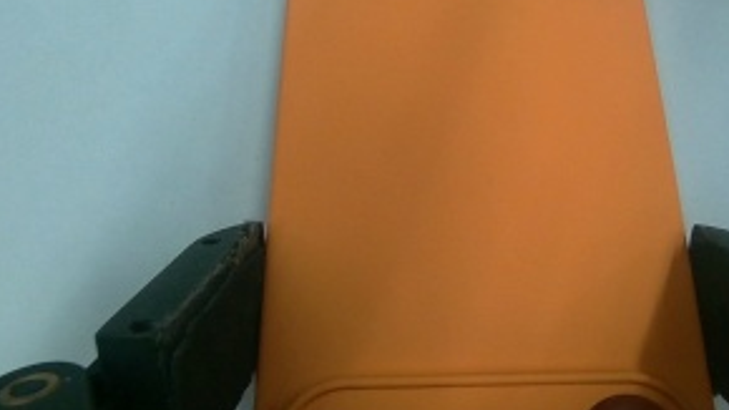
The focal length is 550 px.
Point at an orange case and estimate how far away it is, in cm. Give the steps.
Position in the image: (481, 290)
Edge pixels: (270, 221), (682, 221)
Apparent size = 682 - 270 = 412 px
Real size: about 6.6 cm
Distance from the camera = focal length * real size / apparent size = 550 * 6.6 / 412 = 8.8 cm
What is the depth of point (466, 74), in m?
0.096
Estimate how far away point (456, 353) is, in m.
0.079
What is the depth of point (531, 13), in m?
0.100
